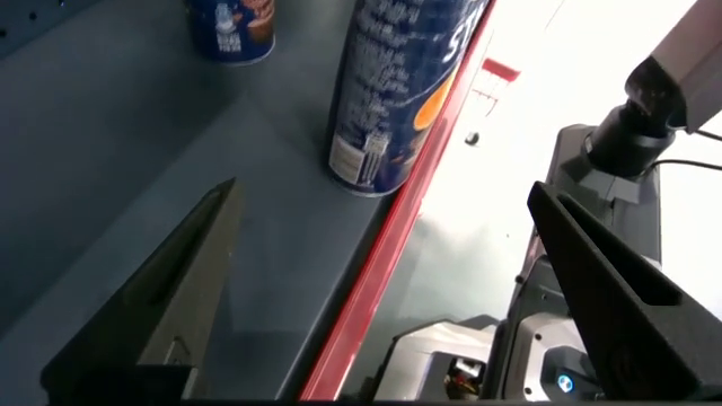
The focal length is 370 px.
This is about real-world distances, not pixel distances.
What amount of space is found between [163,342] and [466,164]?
1.58 metres

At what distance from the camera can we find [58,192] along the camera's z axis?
0.712 ft

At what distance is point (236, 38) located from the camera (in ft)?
0.90

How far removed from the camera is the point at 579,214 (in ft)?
0.35

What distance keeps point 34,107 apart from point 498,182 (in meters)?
1.51

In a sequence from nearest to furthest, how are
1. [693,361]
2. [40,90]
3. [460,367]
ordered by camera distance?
[693,361] < [40,90] < [460,367]

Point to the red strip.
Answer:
[384, 282]

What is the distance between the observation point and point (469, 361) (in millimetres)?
949

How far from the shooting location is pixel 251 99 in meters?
0.27

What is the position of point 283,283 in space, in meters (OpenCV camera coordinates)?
(-0.044, 0.042, 0.211)

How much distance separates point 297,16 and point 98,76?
16.3 cm

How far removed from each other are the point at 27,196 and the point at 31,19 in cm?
14.4

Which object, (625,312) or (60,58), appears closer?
(625,312)

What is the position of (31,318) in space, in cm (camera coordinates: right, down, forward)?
(-16.2, 5.3, 18.2)

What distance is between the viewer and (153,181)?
9.05 inches

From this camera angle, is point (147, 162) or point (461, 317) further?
point (461, 317)

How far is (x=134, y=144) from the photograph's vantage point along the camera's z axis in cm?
24.1

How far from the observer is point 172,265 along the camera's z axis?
87 millimetres
